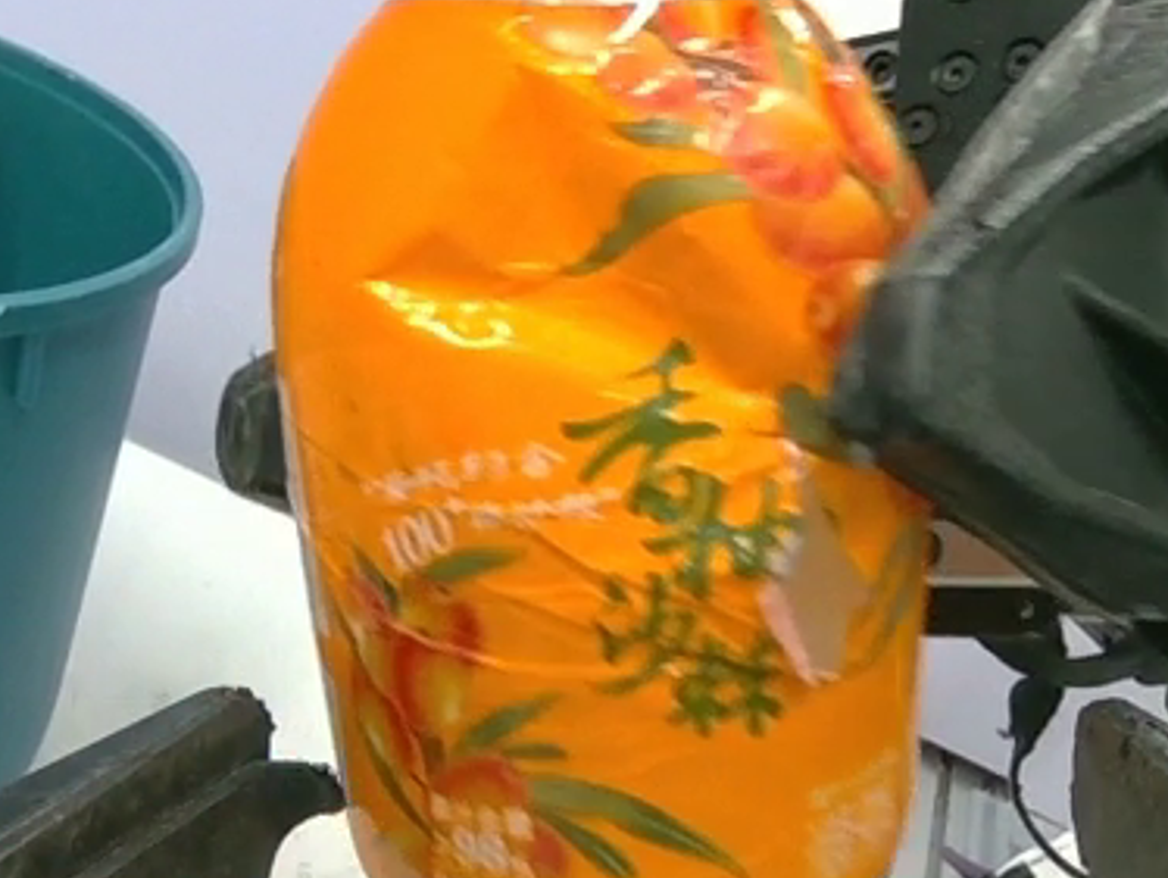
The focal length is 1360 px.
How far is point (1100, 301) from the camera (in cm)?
14.2
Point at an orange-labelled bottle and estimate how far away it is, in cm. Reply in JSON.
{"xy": [607, 198], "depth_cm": 10.5}
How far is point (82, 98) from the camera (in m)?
0.489
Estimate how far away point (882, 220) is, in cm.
11.6
